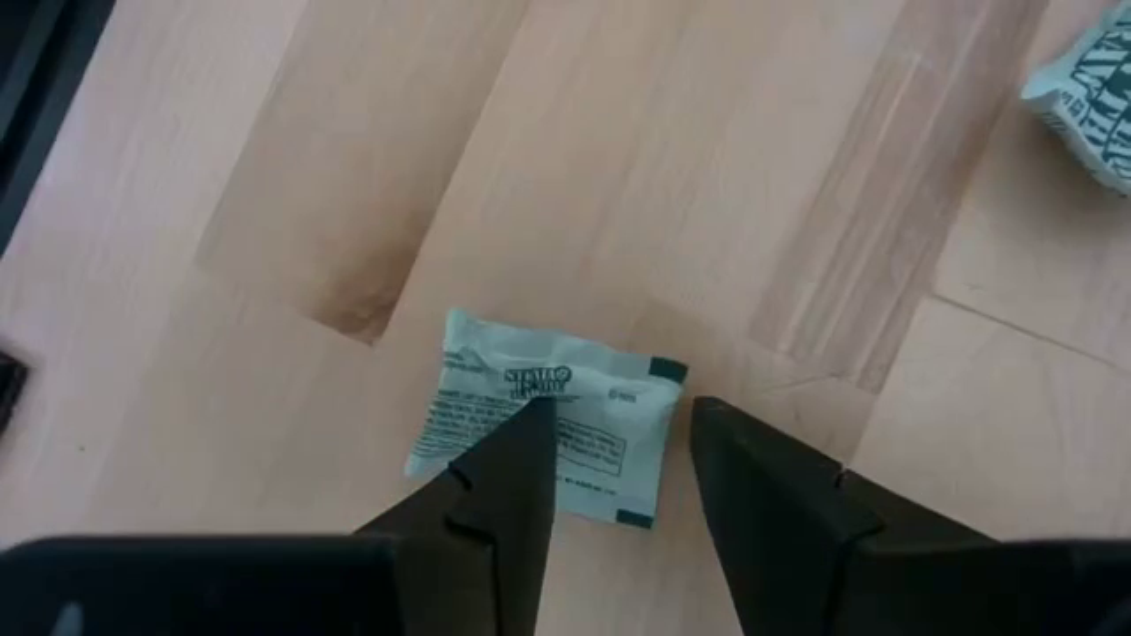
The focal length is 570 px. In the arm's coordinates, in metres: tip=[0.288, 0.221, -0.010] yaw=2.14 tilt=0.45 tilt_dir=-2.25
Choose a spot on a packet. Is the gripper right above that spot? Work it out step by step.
Packet: pixel (585, 398)
Going straight down, the gripper lands at: (622, 418)
Offset right in the image ≈ -0.007 m
Offset up in the image ≈ 0.003 m
Image right, in the arm's axes = (cos(yaw), sin(yaw)) = (cos(2.14), sin(2.14)) = (-0.539, 0.842)
Image up, in the arm's axes = (-sin(yaw), cos(yaw)) = (-0.842, -0.539)
Move = offset right × image right + offset up × image up = -0.007 × (-0.539, 0.842) + 0.003 × (-0.842, -0.539) = (0.001, -0.008) m
Goal = tip + move = (0.288, 0.221) + (0.001, -0.008) = (0.289, 0.213) m
Length of the move = √(0.001² + (-0.008)²) = 0.008 m
Lined up (within 0.02 m)? 0.008 < 0.02, so yes
